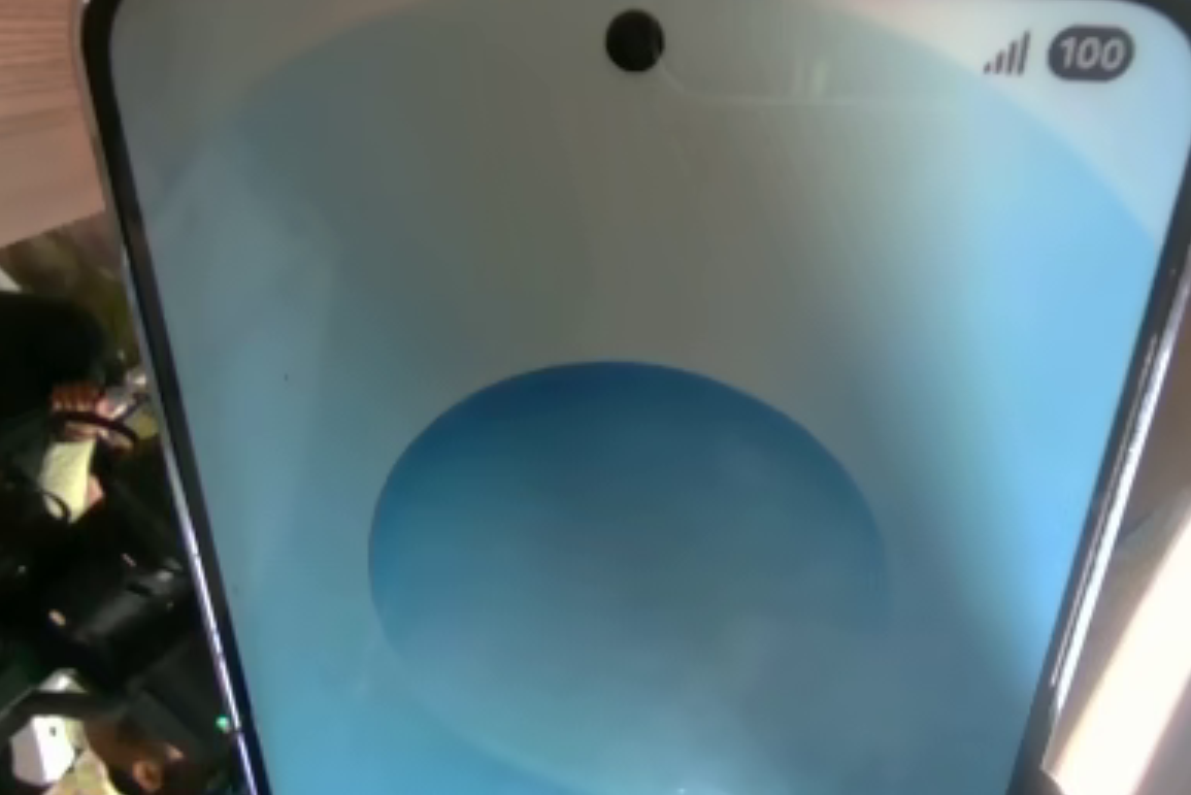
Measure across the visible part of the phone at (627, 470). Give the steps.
Physical size: about 7.1 cm
Edge pixels: (174, 470), (1127, 470)
Apparent size = 1127 - 174 = 953 px
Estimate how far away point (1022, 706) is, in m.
0.08
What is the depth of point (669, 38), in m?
0.06
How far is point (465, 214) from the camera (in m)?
0.07
